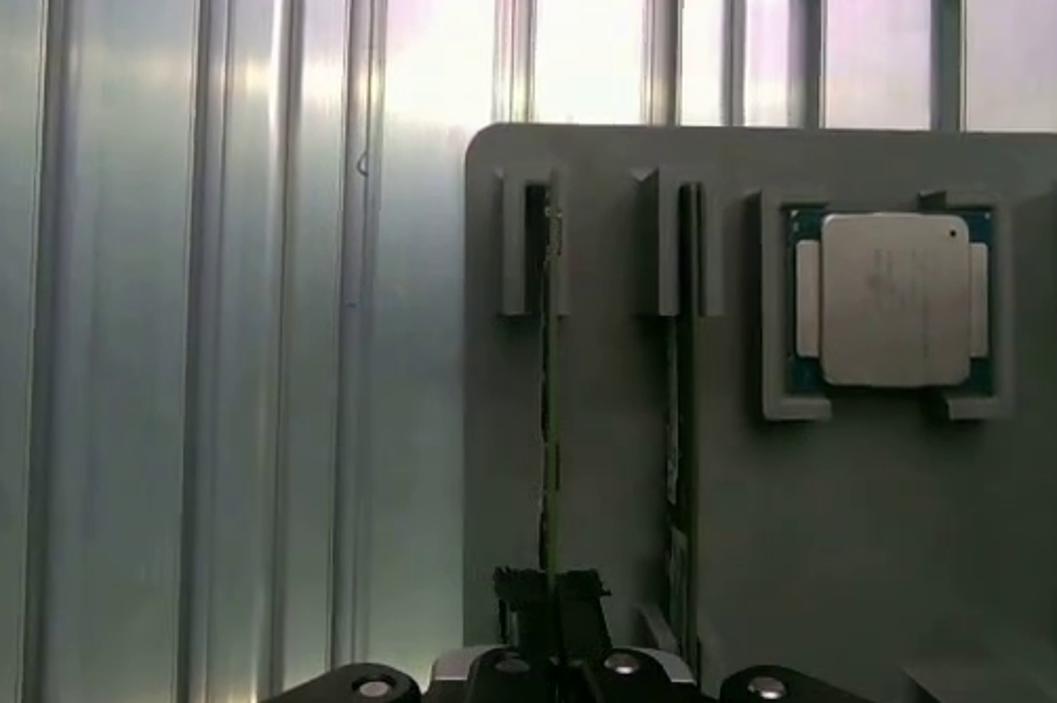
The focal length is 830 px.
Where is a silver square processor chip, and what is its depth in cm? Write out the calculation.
Location: (893, 268)
Edge pixels: (894, 213), (894, 386)
Apparent span = 386 - 213 = 173 px
Real span ≈ 4.2 cm
Distance = focal length · real span / apparent span = 830 · 4.2 / 173 = 20.2 cm
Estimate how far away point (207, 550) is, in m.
0.21
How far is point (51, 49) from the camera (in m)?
0.22
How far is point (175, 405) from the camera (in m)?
0.21
